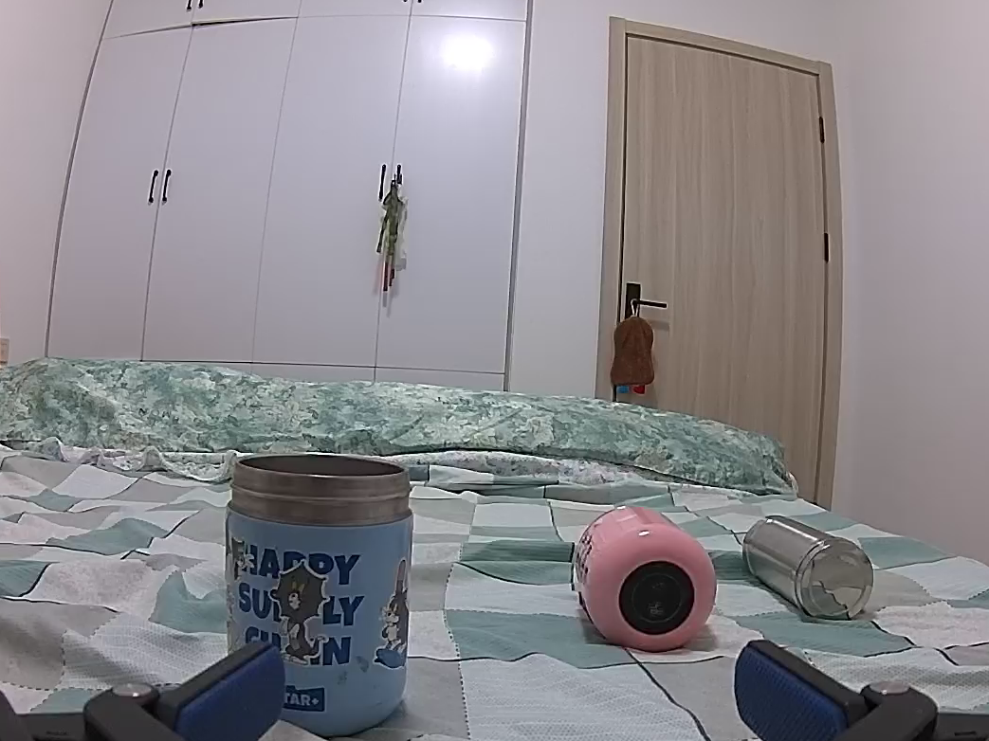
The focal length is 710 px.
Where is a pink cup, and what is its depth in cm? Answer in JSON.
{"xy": [646, 580], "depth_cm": 41.6}
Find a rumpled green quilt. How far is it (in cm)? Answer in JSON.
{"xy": [345, 419], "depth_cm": 119.8}
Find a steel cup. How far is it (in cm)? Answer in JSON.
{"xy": [807, 566], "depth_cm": 48.8}
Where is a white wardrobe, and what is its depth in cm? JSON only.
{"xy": [317, 153], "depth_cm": 227.9}
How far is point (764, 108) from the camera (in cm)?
238.8
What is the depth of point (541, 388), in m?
2.408
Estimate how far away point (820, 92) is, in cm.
239.6
